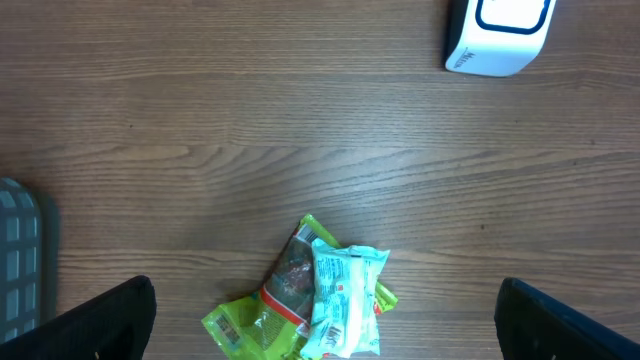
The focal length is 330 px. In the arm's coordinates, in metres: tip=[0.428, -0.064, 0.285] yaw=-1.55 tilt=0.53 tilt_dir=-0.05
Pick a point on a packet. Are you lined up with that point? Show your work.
Packet: at (256, 325)
Spot straight below the gripper: (310, 227)
Gap right in the picture ≈ -0.054 m
Gap up in the picture ≈ -0.099 m
Picture right, in the arm's axes = (cos(yaw), sin(yaw)) = (cos(-1.55), sin(-1.55)) = (0.021, -1.000)
Picture up, in the arm's axes = (-sin(yaw), cos(yaw)) = (1.000, 0.021)
Move = gap right × picture right + gap up × picture up = -0.054 × (0.021, -1.000) + (-0.099) × (1.000, 0.021) = (-0.100, 0.052) m
Target = tip + move = (0.428, -0.064) + (-0.100, 0.052) = (0.328, -0.012) m
Distance to move = √((-0.100)² + 0.052²) = 0.113 m
Lined up (within 0.02 m)? 0.113 ≥ 0.02, so no
